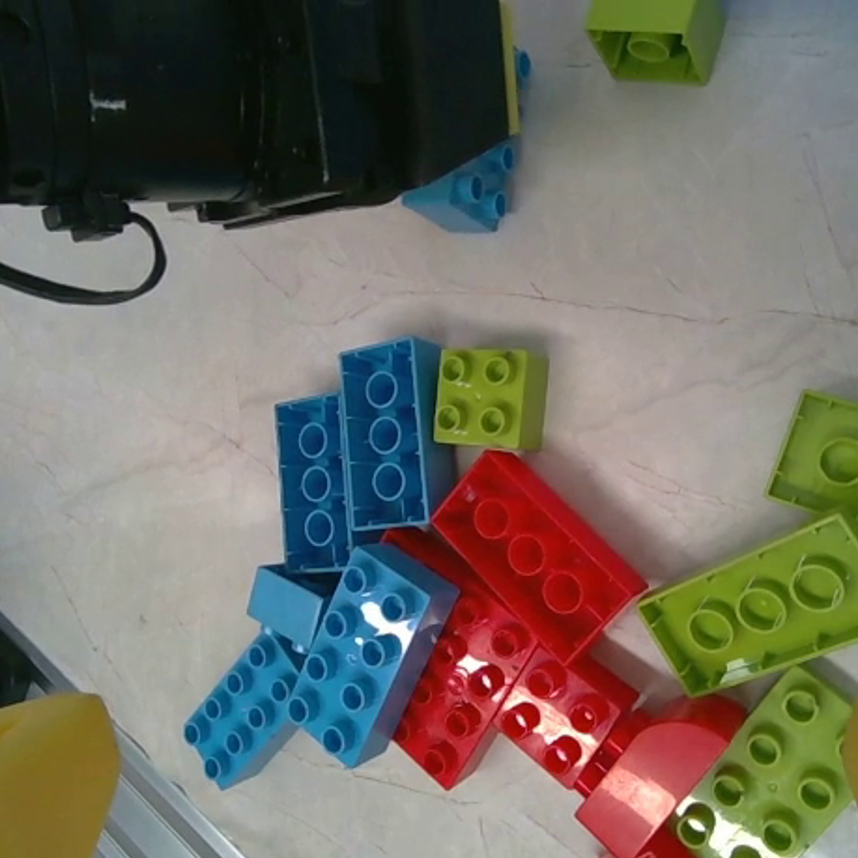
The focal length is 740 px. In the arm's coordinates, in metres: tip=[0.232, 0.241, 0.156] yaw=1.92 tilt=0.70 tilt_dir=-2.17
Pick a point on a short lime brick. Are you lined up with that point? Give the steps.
Short lime brick: at (488, 387)
Going straight down, the gripper lands at: (681, 610)
Gap right in the picture: about -0.058 m
Gap up in the picture: about 0.069 m
Picture right, in the arm's axes = (cos(yaw), sin(yaw)) = (cos(1.92), sin(1.92)) = (-0.342, 0.940)
Picture up, in the arm's axes = (-sin(yaw), cos(yaw)) = (-0.940, -0.342)
Move = gap right * picture right + gap up * picture up = -0.058 * (-0.342, 0.940) + 0.069 * (-0.940, -0.342) = (-0.045, -0.078) m
New position = tip + move = (0.232, 0.241) + (-0.045, -0.078) = (0.187, 0.163) m
Distance to move = sqrt((-0.045)^2 + (-0.078)^2) = 0.090 m
Lined up (within 0.02 m)? 0.090 >= 0.02, so no
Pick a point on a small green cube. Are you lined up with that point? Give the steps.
Small green cube: at (647, 38)
Going straight down, the gripper lands at: (681, 610)
Gap right in the picture: about -0.001 m
Gap up in the picture: about 0.167 m
Picture right, in the arm's axes = (cos(yaw), sin(yaw)) = (cos(1.92), sin(1.92)) = (-0.342, 0.940)
Picture up, in the arm's axes = (-sin(yaw), cos(yaw)) = (-0.940, -0.342)
Move = gap right * picture right + gap up * picture up = -0.001 * (-0.342, 0.940) + 0.167 * (-0.940, -0.342) = (-0.157, -0.058) m
New position = tip + move = (0.232, 0.241) + (-0.157, -0.058) = (0.075, 0.183) m
Distance to move = sqrt((-0.157)^2 + (-0.058)^2) = 0.167 m
Lined up (within 0.02 m)? 0.167 >= 0.02, so no
